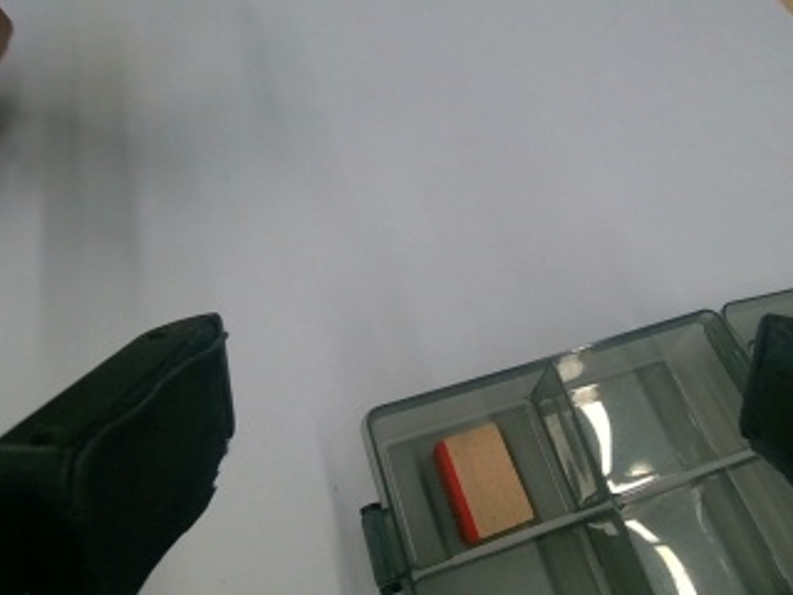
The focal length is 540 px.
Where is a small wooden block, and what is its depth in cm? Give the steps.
Position in the image: (472, 457)
Edge pixels: (460, 435), (501, 531)
Size in the image = √((501 − 460)² + (531 − 435)²) = 104 px
Actual size ≈ 3.4 cm
Distance = focal length × actual size ÷ size in the image = 540 × 3.4 ÷ 104 = 17.7 cm
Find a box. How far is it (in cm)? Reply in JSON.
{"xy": [672, 514], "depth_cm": 19.8}
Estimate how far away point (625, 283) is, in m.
0.25
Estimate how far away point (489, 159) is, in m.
0.28
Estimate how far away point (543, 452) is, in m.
0.20
